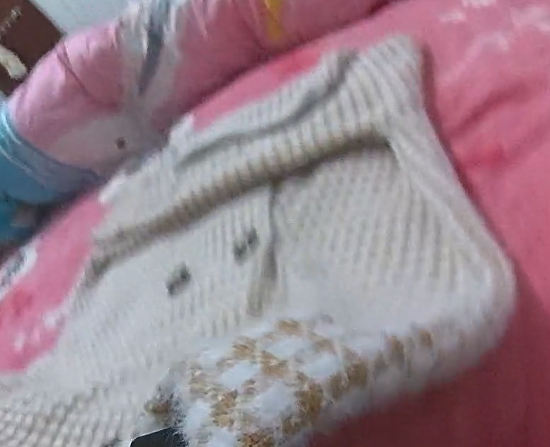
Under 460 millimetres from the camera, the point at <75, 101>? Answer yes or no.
no
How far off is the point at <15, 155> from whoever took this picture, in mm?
It's about 794 millimetres away.
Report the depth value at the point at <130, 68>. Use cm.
Estimated at 76.6 centimetres.
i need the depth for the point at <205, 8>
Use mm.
693 millimetres.
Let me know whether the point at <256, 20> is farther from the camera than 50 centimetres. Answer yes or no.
yes
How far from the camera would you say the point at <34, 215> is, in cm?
Somewhere near 99.1 centimetres.
